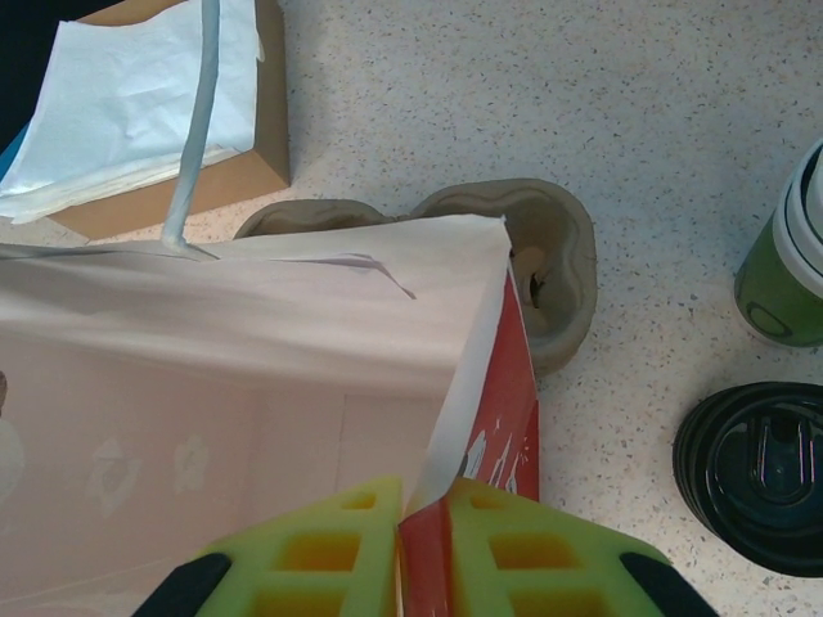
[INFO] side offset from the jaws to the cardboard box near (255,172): Left by 13 centimetres
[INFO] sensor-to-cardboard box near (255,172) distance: 41 centimetres
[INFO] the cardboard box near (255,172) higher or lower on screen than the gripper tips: Higher
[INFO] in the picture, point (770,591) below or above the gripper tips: Below
